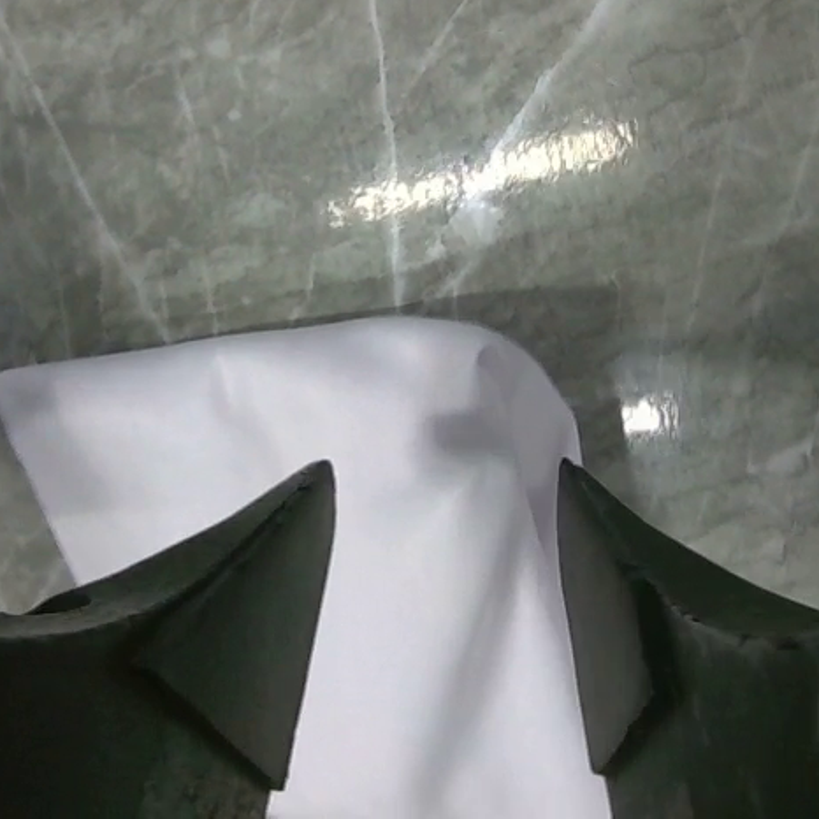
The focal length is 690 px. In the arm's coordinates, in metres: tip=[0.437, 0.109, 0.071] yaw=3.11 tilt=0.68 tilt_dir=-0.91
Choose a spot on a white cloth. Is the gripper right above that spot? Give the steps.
White cloth: pixel (440, 714)
Where the gripper would land: (476, 450)
Offset right in the image ≈ -0.016 m
Offset up in the image ≈ -0.096 m
Image right, in the arm's axes = (cos(yaw), sin(yaw)) = (cos(3.11), sin(3.11)) = (-1.000, 0.032)
Image up, in the arm's axes = (-sin(yaw), cos(yaw)) = (-0.032, -1.000)
Move = offset right * image right + offset up * image up = -0.016 * (-1.000, 0.032) + (-0.096) * (-0.032, -1.000) = (0.019, 0.095) m
New position = tip + move = (0.437, 0.109) + (0.019, 0.095) = (0.456, 0.204) m
Distance to move = sqrt(0.019^2 + 0.095^2) = 0.097 m
Lined up (within 0.02 m)? 0.097 >= 0.02, so no
